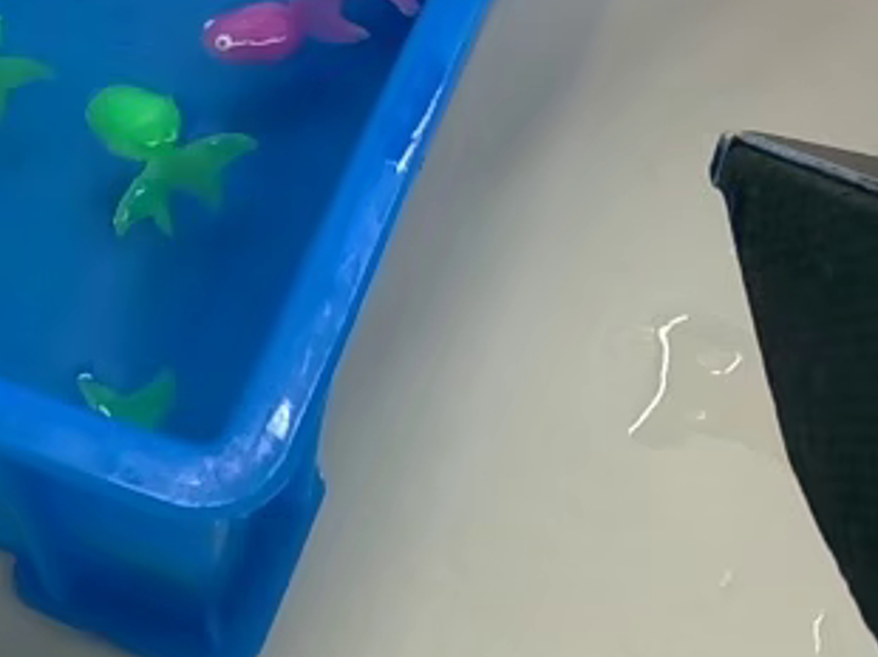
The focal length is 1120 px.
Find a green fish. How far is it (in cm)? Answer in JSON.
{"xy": [134, 123], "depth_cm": 24.6}
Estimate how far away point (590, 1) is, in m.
0.330
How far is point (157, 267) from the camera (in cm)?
24.2
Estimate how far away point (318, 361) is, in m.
0.162
